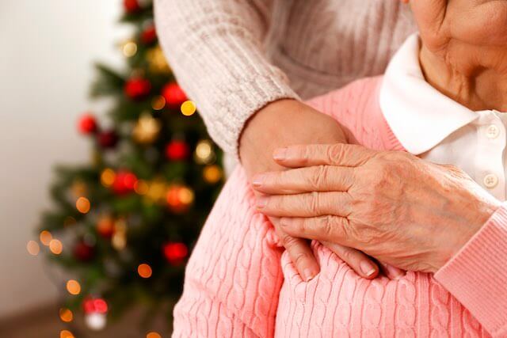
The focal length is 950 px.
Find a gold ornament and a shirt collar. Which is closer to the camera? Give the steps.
Gold ornament: at (146, 129), depth: about 167.5 cm
Shirt collar: at (417, 104), depth: about 81.6 cm
Depths: 81.6 < 167.5
Answer: shirt collar
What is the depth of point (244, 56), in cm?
88.2
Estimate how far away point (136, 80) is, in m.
1.683
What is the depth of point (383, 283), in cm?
74.5
